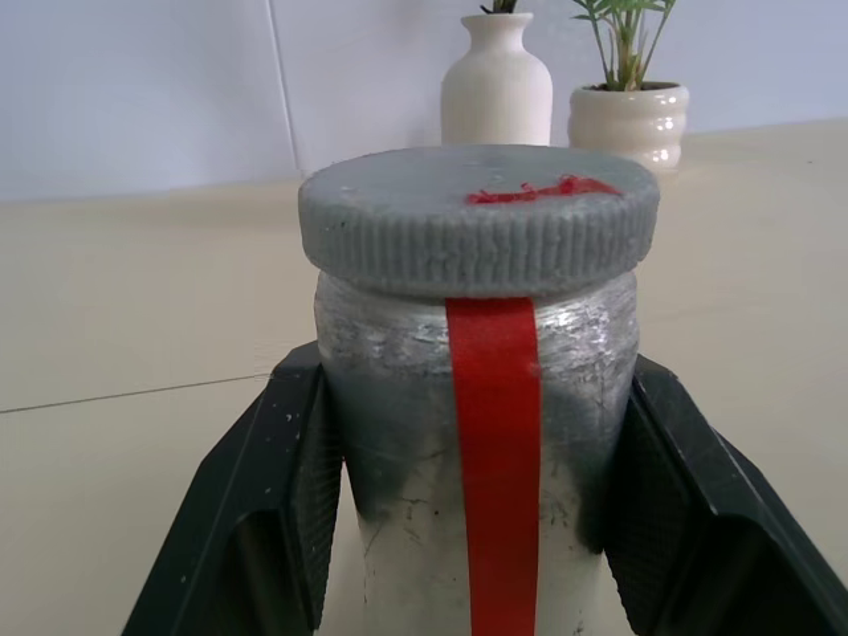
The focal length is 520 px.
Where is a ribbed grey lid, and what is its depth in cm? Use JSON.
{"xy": [390, 224], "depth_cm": 5.7}
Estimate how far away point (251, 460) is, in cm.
6.2
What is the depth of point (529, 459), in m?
0.063
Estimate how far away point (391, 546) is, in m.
0.075
